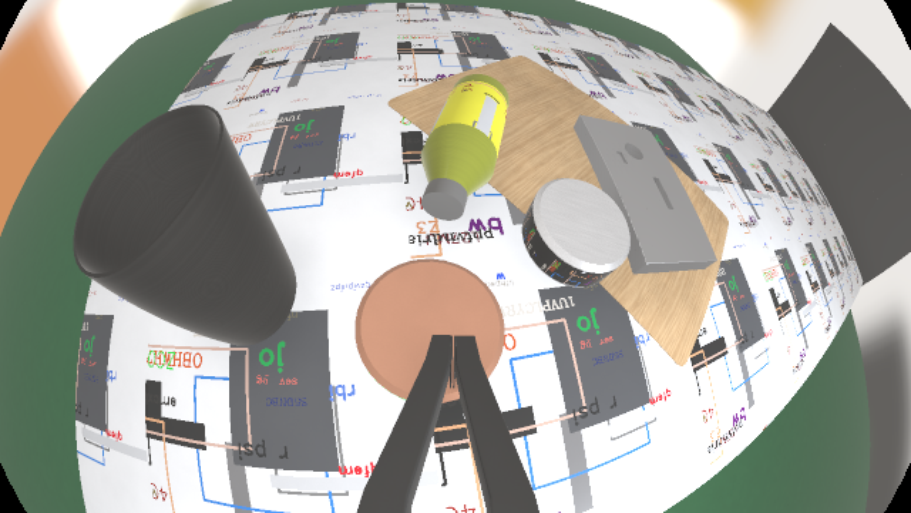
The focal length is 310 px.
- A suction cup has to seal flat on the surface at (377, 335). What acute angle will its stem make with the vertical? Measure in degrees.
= 0
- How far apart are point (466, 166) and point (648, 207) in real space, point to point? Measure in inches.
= 7.2
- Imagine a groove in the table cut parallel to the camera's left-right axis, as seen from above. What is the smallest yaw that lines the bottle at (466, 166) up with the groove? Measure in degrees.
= 76
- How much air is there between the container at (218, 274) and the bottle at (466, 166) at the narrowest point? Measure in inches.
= 3.8
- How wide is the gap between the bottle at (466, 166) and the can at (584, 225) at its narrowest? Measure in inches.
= 1.4
